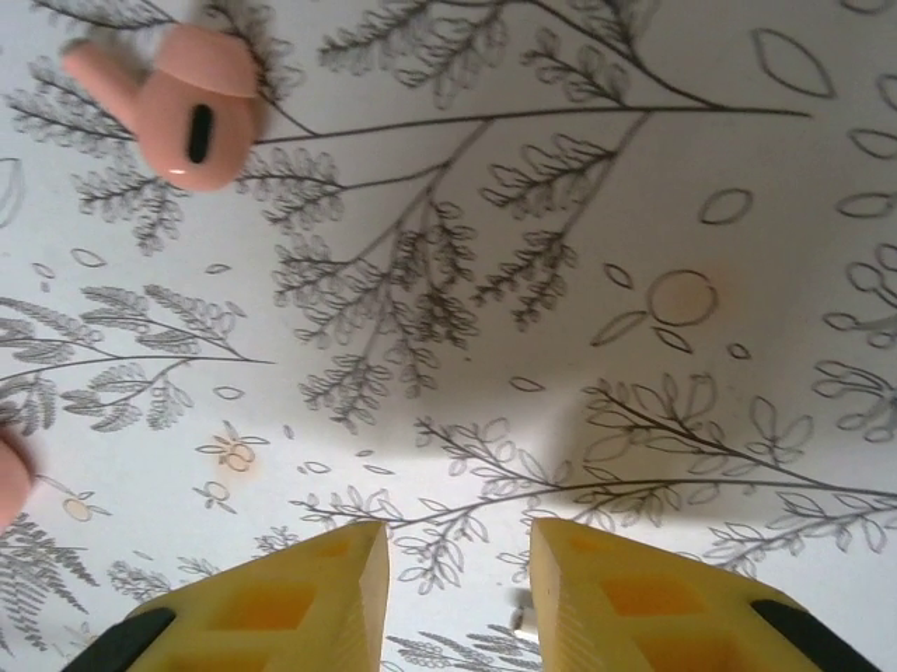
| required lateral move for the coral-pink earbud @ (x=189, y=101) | left |
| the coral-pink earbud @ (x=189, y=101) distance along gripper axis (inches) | 0.4 |
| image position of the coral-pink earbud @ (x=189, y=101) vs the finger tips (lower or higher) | higher |
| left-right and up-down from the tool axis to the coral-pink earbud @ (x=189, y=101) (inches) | left by 1.4 / up by 2.7 |
